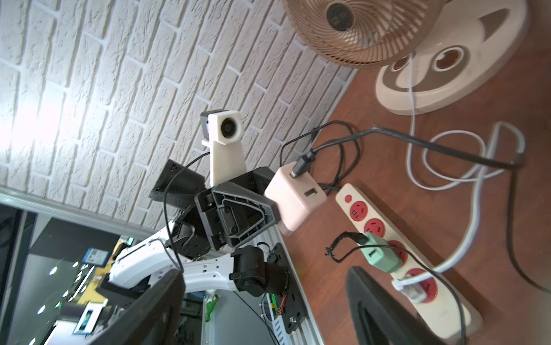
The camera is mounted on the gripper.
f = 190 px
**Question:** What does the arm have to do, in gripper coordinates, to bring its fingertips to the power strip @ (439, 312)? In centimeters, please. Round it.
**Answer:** right: 20 cm, down: 15 cm, forward: 7 cm

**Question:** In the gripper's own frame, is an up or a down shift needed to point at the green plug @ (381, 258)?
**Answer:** down

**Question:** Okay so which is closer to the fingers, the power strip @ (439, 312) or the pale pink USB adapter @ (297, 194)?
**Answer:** the pale pink USB adapter

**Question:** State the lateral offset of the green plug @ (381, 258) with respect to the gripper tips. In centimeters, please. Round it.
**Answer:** right: 15 cm

